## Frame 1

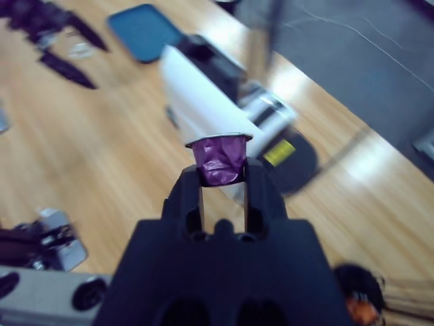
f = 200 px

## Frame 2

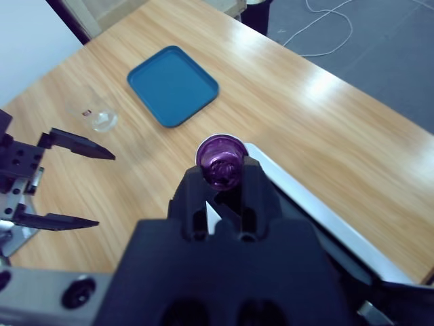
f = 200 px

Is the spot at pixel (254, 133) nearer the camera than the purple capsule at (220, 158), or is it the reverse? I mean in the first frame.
The purple capsule at (220, 158).
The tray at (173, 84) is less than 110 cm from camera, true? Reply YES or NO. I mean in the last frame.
YES.
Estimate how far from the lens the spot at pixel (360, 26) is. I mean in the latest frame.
142.2 cm.
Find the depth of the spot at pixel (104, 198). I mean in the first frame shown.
40.6 cm.
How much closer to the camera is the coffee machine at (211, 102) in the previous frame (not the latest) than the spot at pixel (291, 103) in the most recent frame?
16.8 cm.
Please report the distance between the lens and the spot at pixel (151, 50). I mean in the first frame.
56.7 cm.
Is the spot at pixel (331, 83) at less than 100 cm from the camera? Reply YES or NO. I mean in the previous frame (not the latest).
NO.
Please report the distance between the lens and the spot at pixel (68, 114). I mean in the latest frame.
53.3 cm.
